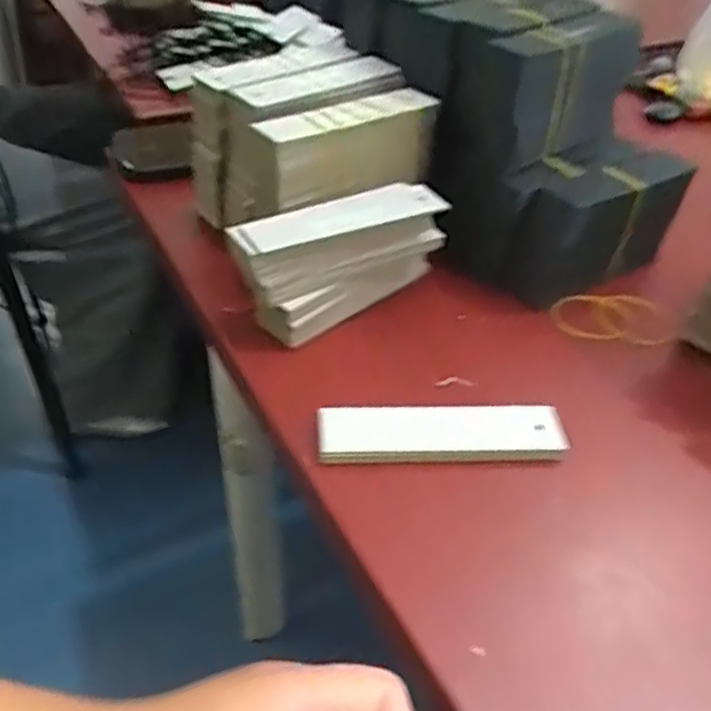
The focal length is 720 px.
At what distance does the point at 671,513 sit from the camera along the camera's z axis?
38.4 cm

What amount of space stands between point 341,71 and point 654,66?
1.742ft

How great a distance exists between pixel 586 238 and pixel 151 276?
2.715 feet

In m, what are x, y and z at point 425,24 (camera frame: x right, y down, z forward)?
(0.048, -0.228, 0.497)

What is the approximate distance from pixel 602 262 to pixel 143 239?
2.495 ft

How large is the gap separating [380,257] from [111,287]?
2.729ft

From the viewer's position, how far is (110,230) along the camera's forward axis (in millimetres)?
1087

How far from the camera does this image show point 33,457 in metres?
1.49

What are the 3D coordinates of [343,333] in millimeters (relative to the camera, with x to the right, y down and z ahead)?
(-7, -14, 445)

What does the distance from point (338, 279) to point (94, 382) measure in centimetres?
105.1

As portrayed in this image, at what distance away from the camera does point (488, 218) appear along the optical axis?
487 millimetres

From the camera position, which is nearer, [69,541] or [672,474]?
[672,474]

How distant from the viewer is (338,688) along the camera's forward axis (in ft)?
0.82

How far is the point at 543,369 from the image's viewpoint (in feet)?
1.43

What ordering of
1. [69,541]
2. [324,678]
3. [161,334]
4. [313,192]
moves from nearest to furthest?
1. [324,678]
2. [313,192]
3. [161,334]
4. [69,541]

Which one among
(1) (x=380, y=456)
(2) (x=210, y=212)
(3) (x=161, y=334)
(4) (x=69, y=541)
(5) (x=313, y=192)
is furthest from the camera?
(4) (x=69, y=541)

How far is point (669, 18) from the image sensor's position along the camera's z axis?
1470 mm

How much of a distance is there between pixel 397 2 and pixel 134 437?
1.14 m

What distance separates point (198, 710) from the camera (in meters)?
0.24

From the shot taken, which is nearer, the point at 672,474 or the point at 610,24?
the point at 672,474

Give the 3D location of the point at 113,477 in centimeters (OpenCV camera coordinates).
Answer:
(-47.8, 24.1, 142.8)

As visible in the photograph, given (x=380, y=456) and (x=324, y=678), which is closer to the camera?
(x=324, y=678)

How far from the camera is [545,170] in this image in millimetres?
479
